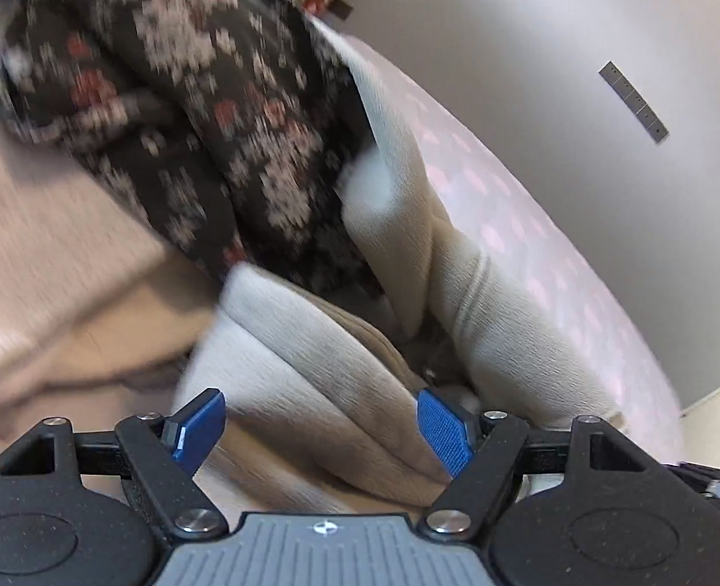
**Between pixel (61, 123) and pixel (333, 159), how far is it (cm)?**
22 centimetres

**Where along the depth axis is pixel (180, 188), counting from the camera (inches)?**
9 inches

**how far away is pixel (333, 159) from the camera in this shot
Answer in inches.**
13 inches

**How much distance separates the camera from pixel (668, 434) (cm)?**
82 centimetres

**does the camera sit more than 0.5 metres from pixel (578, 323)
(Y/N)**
Y

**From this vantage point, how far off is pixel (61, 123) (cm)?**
17 centimetres

